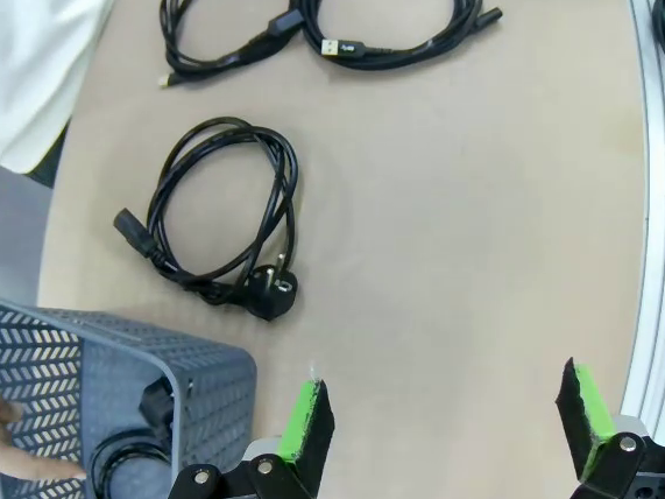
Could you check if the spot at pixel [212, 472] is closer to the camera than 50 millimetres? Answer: nope
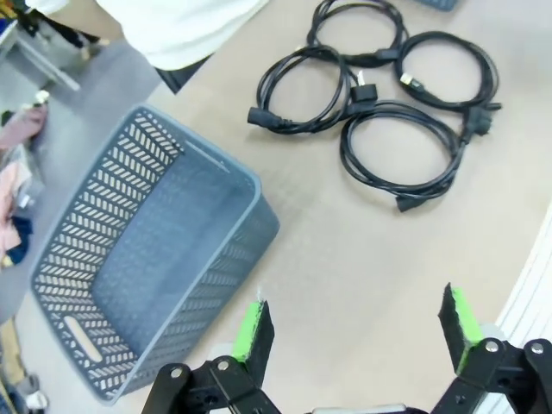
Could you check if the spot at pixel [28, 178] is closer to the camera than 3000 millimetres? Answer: yep
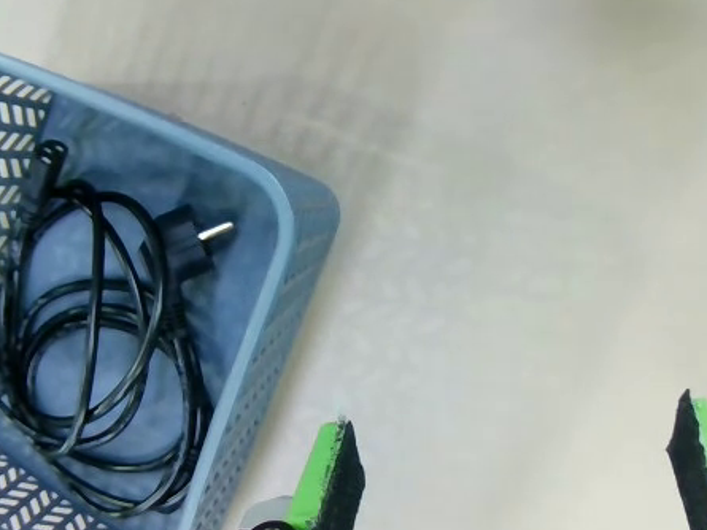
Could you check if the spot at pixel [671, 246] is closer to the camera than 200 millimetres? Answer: nope
